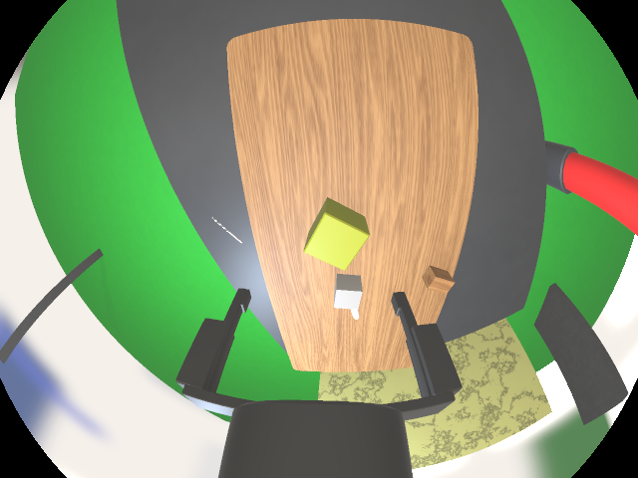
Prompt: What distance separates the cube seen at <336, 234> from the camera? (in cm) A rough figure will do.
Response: 24cm.

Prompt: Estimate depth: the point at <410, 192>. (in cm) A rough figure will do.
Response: 26cm.

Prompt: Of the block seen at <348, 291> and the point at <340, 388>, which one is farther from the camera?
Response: The point at <340, 388>.

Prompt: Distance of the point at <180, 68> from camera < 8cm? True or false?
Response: False.

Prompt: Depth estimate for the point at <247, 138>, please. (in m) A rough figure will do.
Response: 0.25m.

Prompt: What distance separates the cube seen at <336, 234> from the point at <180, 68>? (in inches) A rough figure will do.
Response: 13in.

